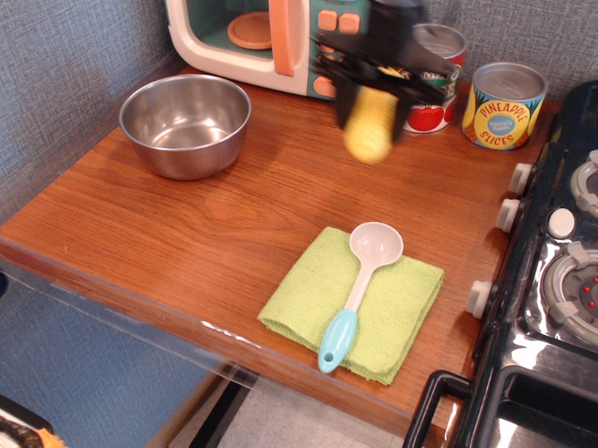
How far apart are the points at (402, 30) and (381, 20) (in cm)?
1.5
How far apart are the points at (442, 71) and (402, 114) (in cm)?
4.1
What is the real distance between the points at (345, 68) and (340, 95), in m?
0.02
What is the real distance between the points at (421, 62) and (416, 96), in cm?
2.3
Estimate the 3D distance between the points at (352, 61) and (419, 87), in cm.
5.1
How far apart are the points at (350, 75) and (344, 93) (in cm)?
1.5
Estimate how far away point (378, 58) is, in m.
0.38
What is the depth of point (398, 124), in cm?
40.9
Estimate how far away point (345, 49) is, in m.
0.39
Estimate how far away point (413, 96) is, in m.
0.39
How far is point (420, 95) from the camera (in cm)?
38.6
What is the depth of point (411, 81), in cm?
39.9
